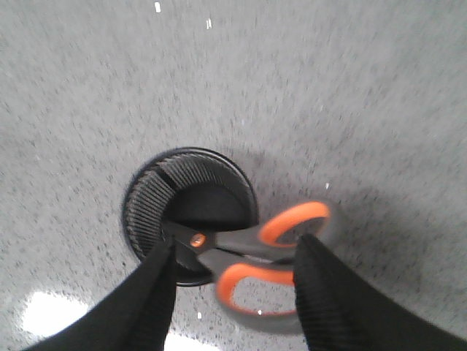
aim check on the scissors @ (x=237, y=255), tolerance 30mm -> no
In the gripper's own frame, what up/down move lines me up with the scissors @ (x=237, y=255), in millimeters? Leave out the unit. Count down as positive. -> 42
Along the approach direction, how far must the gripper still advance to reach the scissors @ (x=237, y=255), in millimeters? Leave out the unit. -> 67
